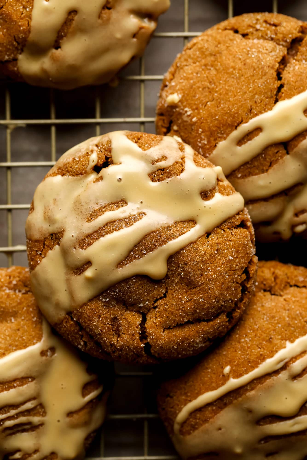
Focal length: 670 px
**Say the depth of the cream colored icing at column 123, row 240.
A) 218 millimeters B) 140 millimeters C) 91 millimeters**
A

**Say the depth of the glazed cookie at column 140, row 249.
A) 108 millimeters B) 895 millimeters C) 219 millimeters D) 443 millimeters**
C

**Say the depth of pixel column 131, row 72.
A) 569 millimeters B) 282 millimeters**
B

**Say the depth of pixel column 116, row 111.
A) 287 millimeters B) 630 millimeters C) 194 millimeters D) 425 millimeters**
A

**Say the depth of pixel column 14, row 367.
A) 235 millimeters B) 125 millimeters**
A

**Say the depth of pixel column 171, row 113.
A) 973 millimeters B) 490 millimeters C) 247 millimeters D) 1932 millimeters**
C

